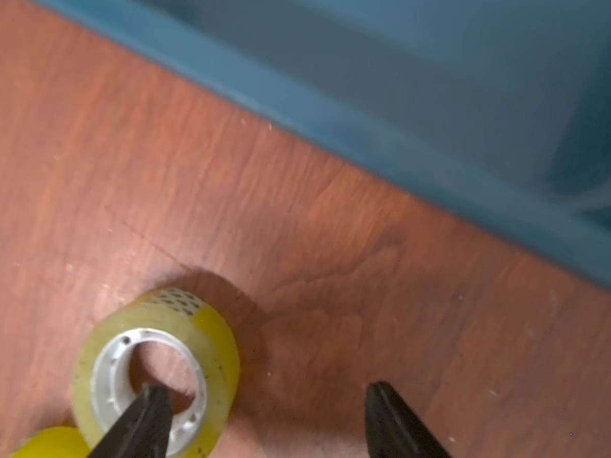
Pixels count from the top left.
find the forward offset of the tape roll at (219,358) from the fingertips along the gripper's axis
(in metres) Number only.
0.009
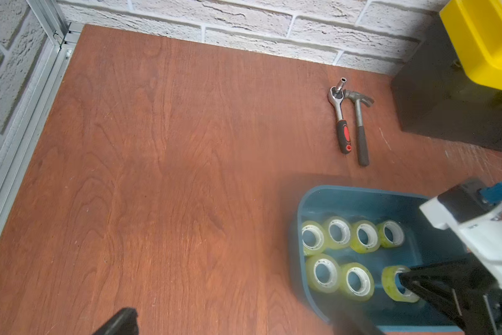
find the forward offset of the ratchet wrench at (342,127) from the fingertips along the gripper's axis
(in metres) Number only.
0.354
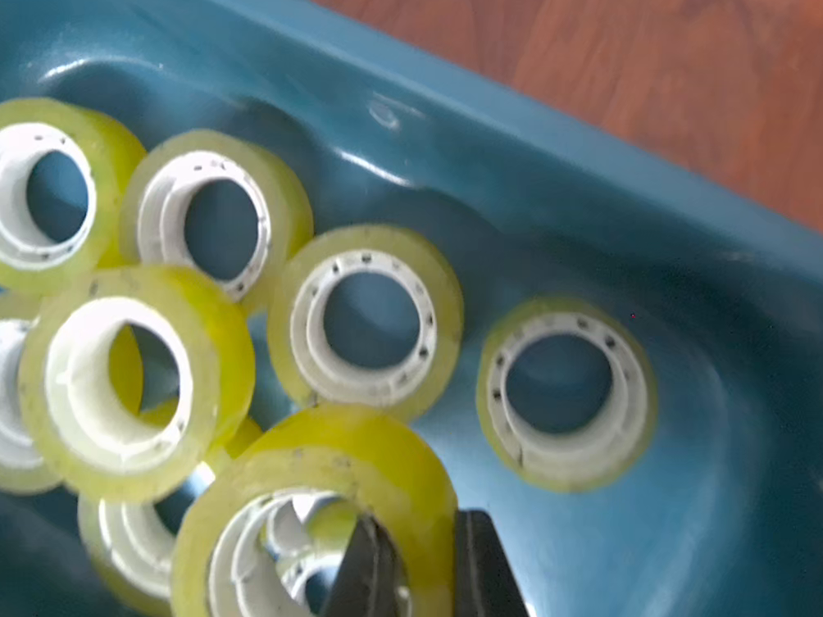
find the forward offset of the storage box at (814,433) from the fingertips along the gripper's axis
(in metres) Number only.
0.026
